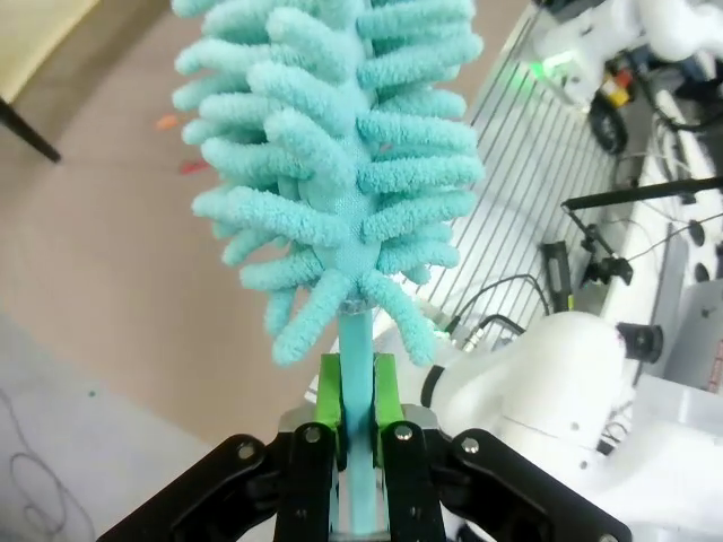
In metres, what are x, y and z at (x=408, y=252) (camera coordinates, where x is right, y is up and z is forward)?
(0.012, 0.007, 0.111)

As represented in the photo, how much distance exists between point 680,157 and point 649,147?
0.170 metres

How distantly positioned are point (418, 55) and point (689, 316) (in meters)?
1.183

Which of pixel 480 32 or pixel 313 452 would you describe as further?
pixel 480 32

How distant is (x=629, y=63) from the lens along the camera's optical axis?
0.714 m

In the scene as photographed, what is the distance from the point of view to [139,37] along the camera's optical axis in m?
0.389

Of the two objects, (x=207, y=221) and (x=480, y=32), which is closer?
(x=207, y=221)

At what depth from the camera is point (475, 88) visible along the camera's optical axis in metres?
0.578

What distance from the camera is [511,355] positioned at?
1.359 ft

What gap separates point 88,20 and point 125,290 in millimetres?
352

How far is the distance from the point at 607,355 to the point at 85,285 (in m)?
0.555

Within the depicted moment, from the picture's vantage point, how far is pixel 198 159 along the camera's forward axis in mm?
430

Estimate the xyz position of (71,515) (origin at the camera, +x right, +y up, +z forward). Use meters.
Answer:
(-1.043, -0.848, 1.012)

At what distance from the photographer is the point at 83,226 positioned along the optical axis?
0.381 m

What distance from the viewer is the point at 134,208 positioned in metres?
0.404

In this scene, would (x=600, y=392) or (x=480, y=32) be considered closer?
(x=600, y=392)

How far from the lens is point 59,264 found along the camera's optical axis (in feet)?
1.216

